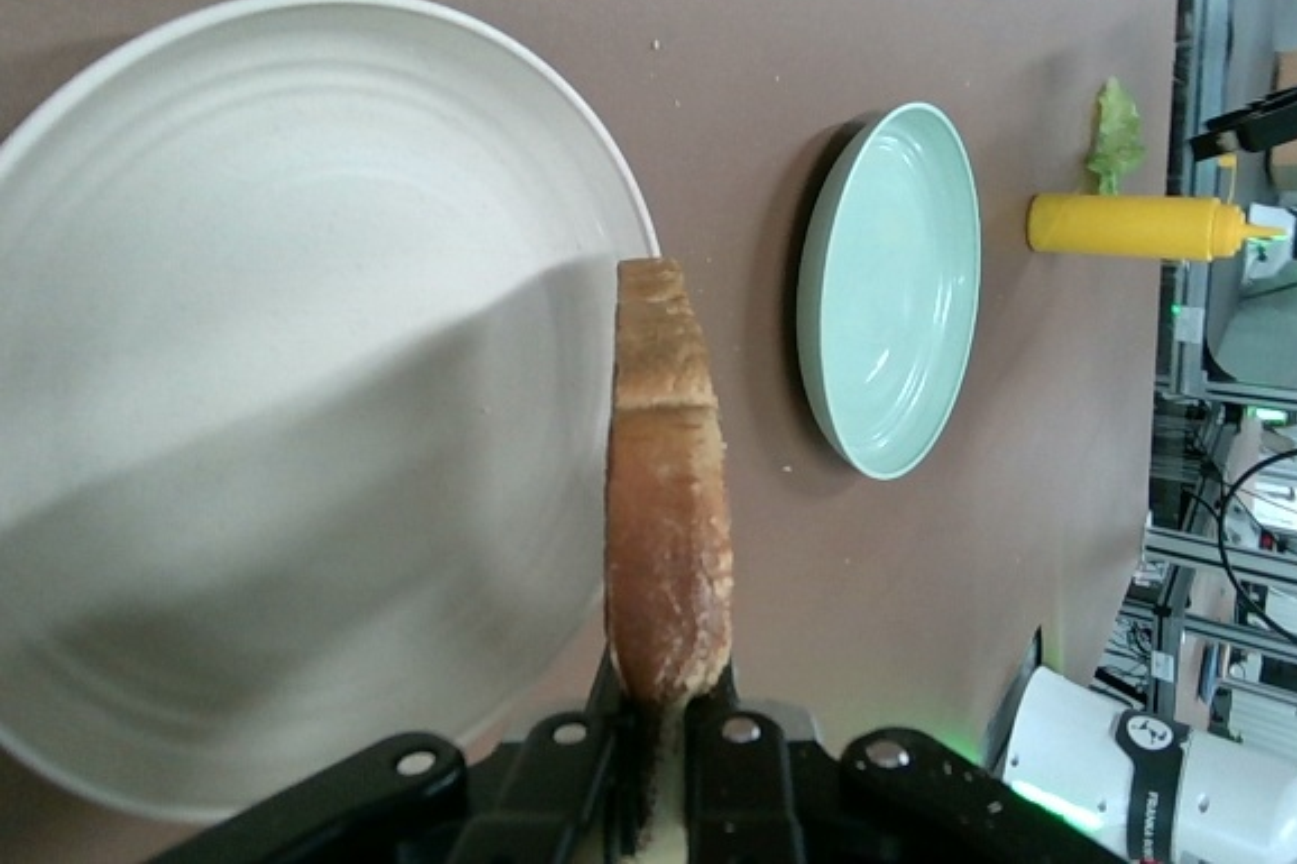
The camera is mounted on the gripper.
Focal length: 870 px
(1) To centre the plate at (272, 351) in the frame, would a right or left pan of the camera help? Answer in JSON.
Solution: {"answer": "left"}
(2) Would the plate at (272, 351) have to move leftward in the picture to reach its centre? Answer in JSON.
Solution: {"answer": "no"}
